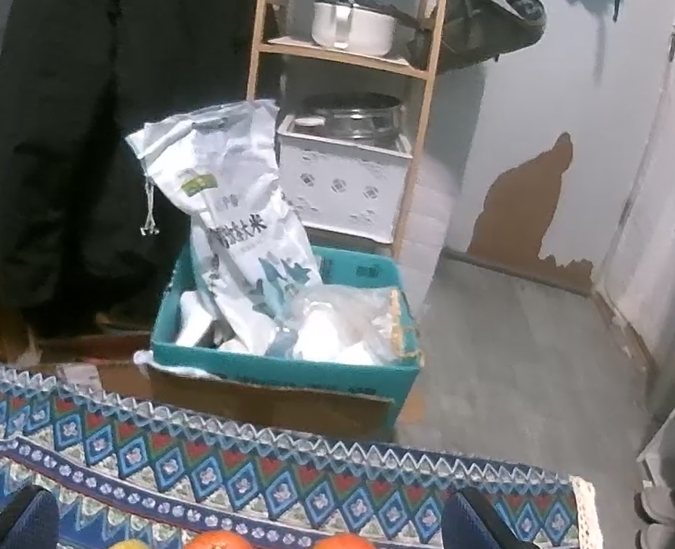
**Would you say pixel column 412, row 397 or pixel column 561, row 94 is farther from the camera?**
Pixel column 561, row 94.

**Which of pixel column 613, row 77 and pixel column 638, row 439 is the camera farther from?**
Pixel column 613, row 77.

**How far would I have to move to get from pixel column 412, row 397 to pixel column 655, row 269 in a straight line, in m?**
Approx. 1.10 meters.

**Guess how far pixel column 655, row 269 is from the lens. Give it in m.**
Approx. 1.44 meters.

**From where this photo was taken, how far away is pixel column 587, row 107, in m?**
Approx. 1.41 meters.

